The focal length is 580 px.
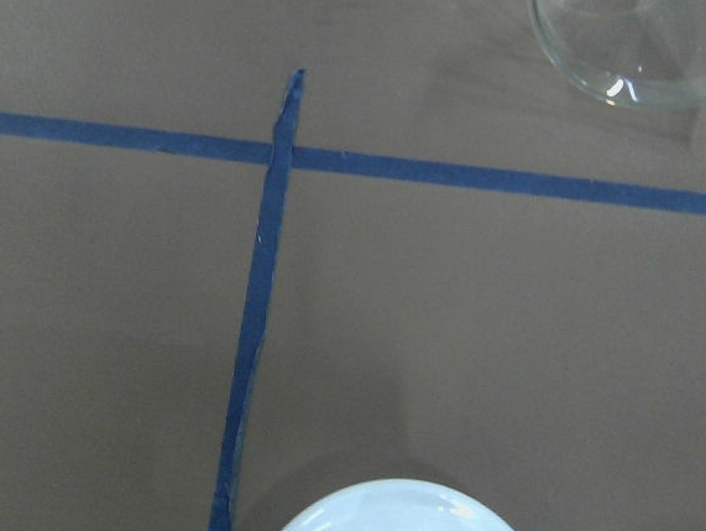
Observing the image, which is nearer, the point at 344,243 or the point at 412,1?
the point at 344,243

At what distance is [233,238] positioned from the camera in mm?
228

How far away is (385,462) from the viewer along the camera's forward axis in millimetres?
217

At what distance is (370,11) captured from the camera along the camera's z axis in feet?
0.821

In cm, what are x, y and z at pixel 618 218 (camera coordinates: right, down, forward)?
(10.9, -1.9, 23.6)

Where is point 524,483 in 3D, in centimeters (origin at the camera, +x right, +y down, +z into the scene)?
(6.5, 8.3, 21.6)

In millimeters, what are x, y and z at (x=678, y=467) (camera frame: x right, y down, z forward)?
(124, 77, 217)

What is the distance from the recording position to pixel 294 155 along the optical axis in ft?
0.778

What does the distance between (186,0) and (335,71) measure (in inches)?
2.84

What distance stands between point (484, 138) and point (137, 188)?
144 millimetres

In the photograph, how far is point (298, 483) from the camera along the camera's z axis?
0.215 meters

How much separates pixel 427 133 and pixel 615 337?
11.1 centimetres

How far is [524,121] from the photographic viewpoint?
246mm

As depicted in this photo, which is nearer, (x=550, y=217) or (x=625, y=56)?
(x=550, y=217)

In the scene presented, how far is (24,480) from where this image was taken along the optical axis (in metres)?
0.209

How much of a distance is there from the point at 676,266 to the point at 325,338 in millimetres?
143

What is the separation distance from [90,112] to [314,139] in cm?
9.4

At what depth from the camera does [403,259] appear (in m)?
0.227

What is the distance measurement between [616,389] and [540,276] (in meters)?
0.052

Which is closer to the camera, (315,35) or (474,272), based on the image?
(474,272)

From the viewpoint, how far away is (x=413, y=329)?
22.2 centimetres
